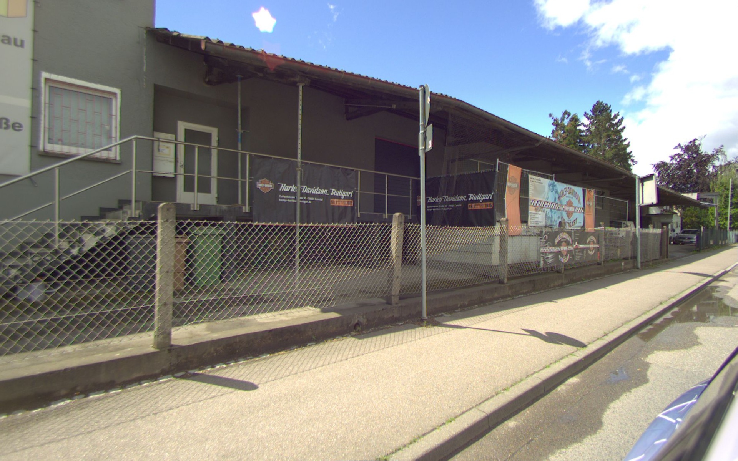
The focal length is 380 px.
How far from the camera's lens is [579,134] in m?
62.7

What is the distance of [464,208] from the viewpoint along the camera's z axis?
9.96m

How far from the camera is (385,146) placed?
512 inches

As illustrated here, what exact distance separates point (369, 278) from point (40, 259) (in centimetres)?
566

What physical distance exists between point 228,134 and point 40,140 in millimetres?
3747

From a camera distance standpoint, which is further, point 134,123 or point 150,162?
point 150,162

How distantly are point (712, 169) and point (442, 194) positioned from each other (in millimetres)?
72125

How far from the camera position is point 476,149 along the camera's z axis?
16233mm

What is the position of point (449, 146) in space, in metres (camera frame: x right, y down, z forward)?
(3.35, -2.98, 14.97)

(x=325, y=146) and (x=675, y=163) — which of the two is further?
(x=675, y=163)

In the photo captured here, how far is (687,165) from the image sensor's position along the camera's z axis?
63.3 meters

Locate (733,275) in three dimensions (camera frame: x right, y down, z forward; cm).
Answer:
(1277, 164, 1321)

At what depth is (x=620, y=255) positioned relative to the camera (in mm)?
14707

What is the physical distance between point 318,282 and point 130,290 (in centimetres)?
327

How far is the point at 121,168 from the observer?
7.68 meters

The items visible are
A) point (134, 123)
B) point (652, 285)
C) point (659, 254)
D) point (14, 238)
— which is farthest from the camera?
point (659, 254)

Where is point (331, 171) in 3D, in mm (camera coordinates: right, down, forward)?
(-767, -1251, 9069)

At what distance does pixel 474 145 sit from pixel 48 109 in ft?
45.7

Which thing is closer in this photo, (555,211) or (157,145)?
(157,145)

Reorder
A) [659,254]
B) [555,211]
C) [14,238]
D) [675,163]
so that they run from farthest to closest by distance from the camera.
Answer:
[675,163] → [659,254] → [555,211] → [14,238]

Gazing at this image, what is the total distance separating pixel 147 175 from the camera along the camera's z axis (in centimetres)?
799

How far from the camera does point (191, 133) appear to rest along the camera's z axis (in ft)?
34.5

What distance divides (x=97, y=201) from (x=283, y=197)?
139 inches
